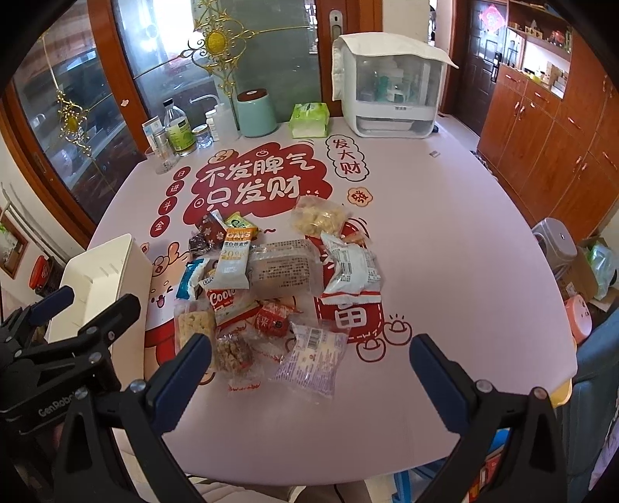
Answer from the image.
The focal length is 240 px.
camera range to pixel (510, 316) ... 277 mm.
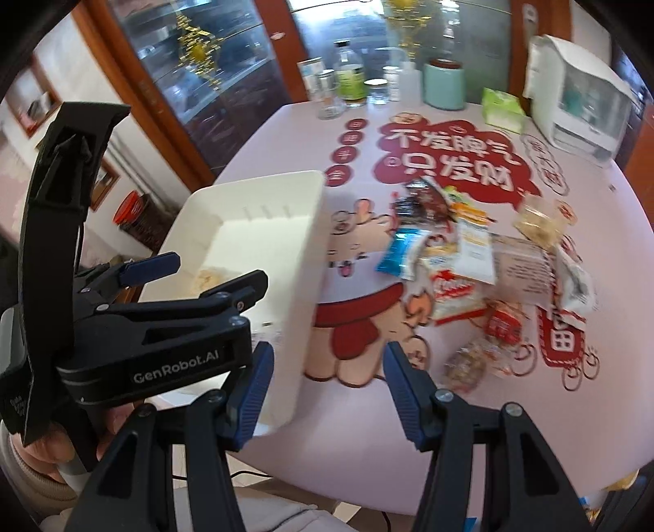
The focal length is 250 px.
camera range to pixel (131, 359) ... 56 mm.
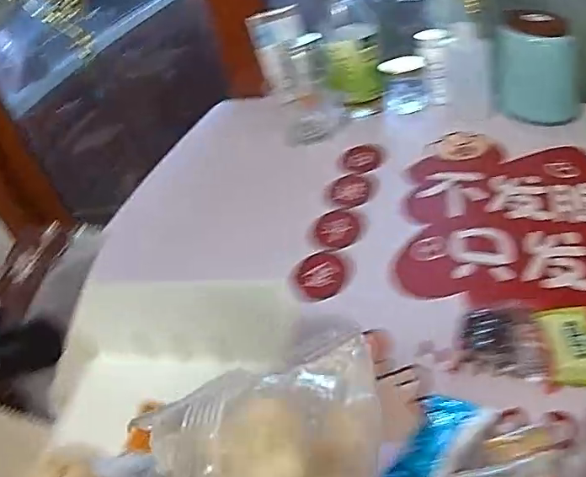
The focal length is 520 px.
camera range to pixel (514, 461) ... 268 mm.
